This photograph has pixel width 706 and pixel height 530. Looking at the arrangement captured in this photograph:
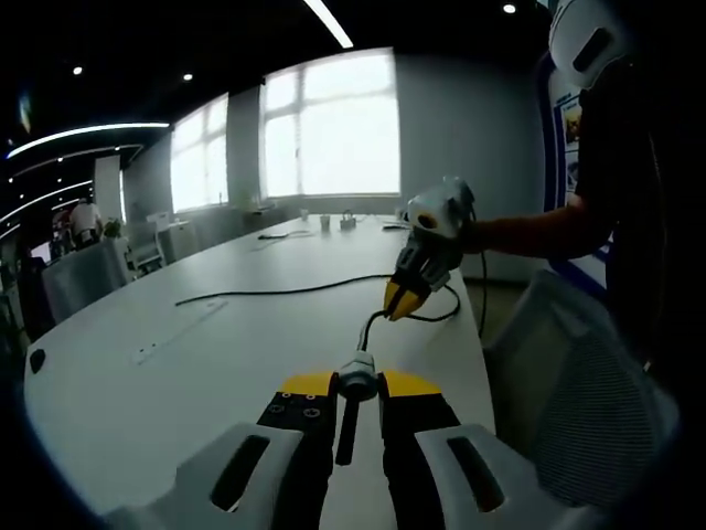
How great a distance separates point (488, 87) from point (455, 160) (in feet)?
3.236

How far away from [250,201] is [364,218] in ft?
5.534

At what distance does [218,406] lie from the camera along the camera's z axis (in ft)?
0.775

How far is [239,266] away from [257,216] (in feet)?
6.388

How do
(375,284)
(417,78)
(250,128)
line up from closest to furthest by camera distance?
(375,284)
(417,78)
(250,128)

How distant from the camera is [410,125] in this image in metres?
2.030

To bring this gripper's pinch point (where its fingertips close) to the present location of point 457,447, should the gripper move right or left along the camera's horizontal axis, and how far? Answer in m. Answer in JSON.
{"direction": "right", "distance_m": 0.025}

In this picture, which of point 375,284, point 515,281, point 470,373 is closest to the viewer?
point 470,373

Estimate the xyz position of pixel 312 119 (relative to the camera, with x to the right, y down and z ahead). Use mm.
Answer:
(-518, -1727, 2325)

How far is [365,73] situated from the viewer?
1.960 meters

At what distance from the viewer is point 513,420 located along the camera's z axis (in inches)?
7.99

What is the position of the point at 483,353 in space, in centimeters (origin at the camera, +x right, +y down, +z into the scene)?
(22.2, 15.2, 34.4)

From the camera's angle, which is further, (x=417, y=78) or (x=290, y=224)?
(x=417, y=78)

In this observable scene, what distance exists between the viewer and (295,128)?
242.0 centimetres

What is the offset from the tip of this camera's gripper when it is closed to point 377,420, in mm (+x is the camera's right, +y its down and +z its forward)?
(22, 127, 123)

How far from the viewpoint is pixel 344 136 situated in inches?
90.46

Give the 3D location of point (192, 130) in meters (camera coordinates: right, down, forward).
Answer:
(-2.969, -2.454, 2.899)

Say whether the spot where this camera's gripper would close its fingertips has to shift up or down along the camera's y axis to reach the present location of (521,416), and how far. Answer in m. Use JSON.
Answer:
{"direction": "down", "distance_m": 0.134}

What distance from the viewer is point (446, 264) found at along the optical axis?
293 millimetres

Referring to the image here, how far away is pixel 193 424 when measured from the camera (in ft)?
0.642

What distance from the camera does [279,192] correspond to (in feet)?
9.080

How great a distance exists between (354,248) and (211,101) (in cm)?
394.5

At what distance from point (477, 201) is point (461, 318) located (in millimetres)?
2074

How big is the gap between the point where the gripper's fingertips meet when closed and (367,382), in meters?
0.005

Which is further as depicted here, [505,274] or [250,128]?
[250,128]

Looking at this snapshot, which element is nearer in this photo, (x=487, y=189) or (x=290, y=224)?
(x=290, y=224)

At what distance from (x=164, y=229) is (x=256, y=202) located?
154.6 centimetres
